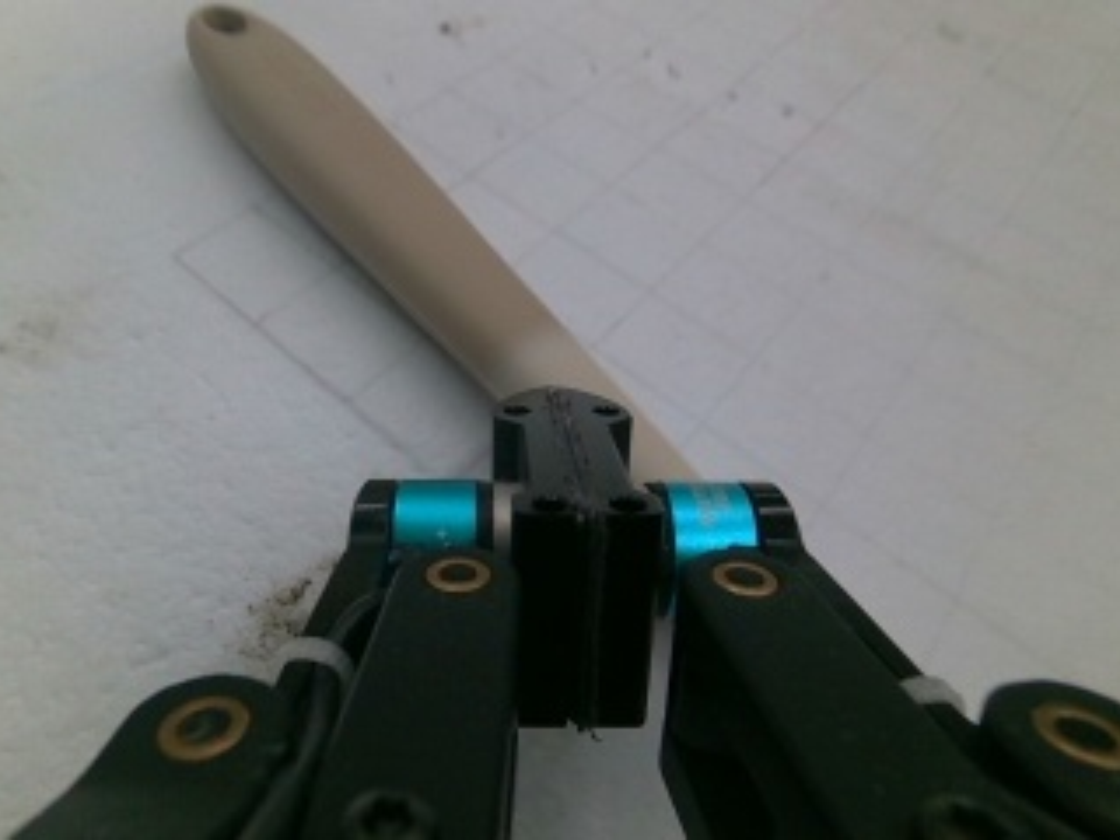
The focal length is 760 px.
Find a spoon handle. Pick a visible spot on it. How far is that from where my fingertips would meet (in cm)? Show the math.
Where the fingertips would meet: pixel (544, 470), depth ≈ 11.4 cm
Spoon handle: pixel (404, 211), depth ≈ 13.4 cm
Forward = object depth − fingertip depth = 13.4 − 11.4 = 2.0 cm
Right of the fingertips ≈ -2.3 cm
Down from the fingertips ≈ -4.4 cm
Straight-line distance = √(forward² + right² + down²) = √(2.0² + (-2.3)² + (-4.4)²) = 5.4 cm
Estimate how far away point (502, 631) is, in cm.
6.1
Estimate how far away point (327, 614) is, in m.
0.07
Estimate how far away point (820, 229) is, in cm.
16.6
